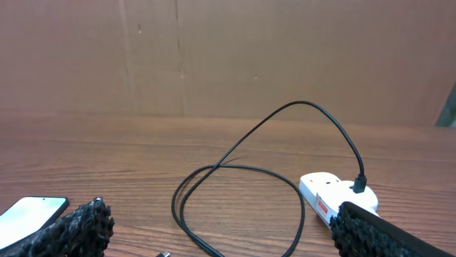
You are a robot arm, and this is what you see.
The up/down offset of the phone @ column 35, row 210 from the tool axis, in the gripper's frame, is 17.1 centimeters down.
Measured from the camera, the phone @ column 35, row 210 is 32.4 centimeters away.
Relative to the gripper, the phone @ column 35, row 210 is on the left.
